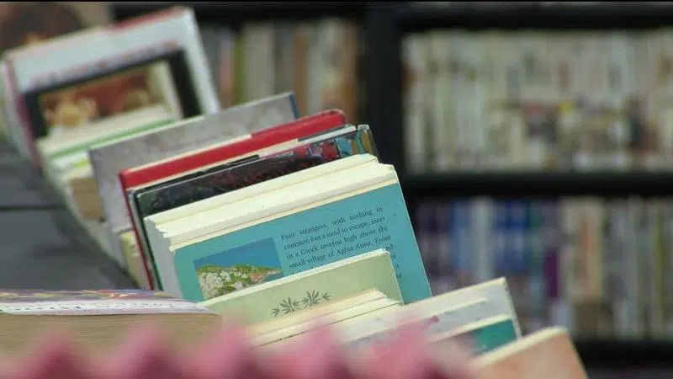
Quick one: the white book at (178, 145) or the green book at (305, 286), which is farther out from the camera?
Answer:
As for the green book at (305, 286) and the white book at (178, 145), the farther away is the white book.
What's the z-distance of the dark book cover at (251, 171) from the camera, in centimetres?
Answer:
The depth of the dark book cover at (251, 171) is 78.2 cm.
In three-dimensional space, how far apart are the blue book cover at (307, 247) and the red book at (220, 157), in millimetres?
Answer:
Between the blue book cover at (307, 247) and the red book at (220, 157), the distance is 135 mm.
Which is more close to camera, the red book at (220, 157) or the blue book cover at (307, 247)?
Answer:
Between the red book at (220, 157) and the blue book cover at (307, 247), the one more in the foreground is the blue book cover.
